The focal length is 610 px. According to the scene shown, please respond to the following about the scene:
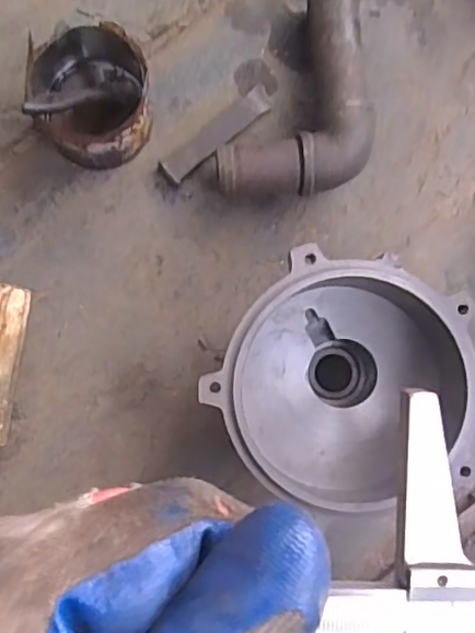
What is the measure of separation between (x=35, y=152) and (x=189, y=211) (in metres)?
0.160

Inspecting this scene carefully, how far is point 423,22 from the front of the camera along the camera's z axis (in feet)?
2.028

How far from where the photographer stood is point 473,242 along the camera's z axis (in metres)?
0.602

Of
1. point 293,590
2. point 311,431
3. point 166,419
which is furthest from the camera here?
point 166,419

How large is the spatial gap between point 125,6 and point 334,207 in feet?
0.942

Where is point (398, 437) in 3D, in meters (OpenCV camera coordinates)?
(0.135, 0.102, 0.517)

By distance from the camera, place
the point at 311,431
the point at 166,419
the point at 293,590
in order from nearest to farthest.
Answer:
the point at 293,590 < the point at 311,431 < the point at 166,419

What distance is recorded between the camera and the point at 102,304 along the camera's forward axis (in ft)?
1.881

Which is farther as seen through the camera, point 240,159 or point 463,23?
point 463,23

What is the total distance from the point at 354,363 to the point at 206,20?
364 mm

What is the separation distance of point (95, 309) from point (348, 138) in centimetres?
27.6

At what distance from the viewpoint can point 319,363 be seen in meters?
0.558

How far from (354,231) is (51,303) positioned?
296 millimetres

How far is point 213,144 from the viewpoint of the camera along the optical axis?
1.931 feet

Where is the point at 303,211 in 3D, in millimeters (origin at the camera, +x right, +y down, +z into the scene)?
(63, -101, 595)

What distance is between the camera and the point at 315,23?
0.578 metres

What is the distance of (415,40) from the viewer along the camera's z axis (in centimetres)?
61.7

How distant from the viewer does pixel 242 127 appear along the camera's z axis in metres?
0.594

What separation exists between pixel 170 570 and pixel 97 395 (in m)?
0.454

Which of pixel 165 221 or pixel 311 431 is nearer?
pixel 311 431

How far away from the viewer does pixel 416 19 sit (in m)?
0.618

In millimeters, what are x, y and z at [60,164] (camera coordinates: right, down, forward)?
(-170, -146, 583)

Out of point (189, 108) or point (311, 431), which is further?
point (189, 108)
